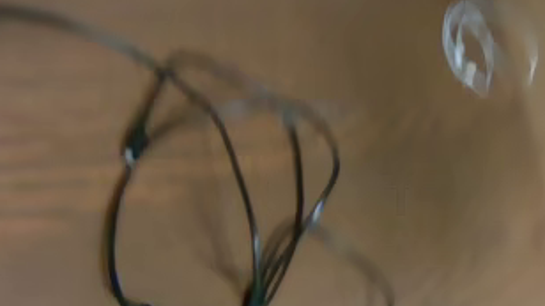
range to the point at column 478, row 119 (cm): 79.3
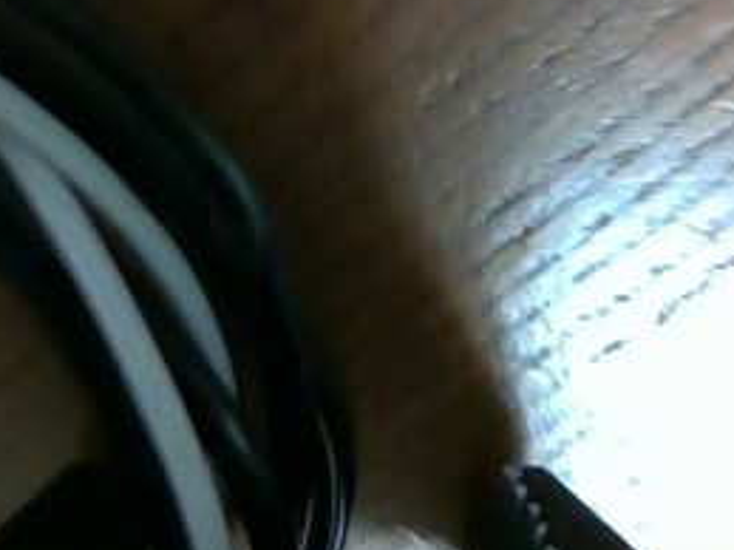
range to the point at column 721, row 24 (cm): 8.1
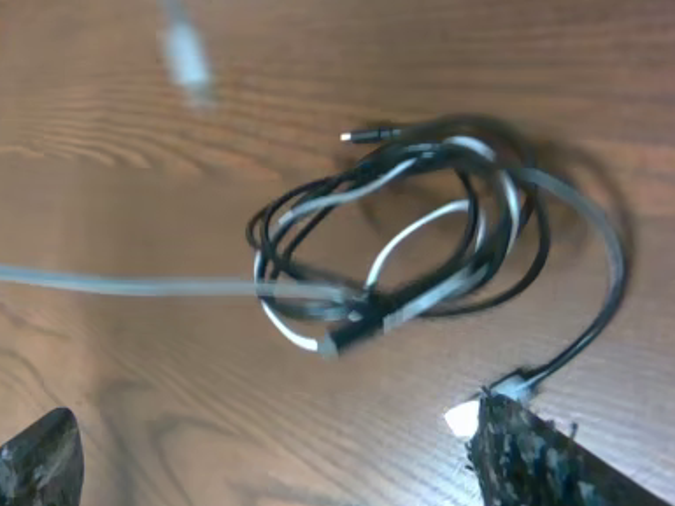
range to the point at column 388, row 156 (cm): 34.3
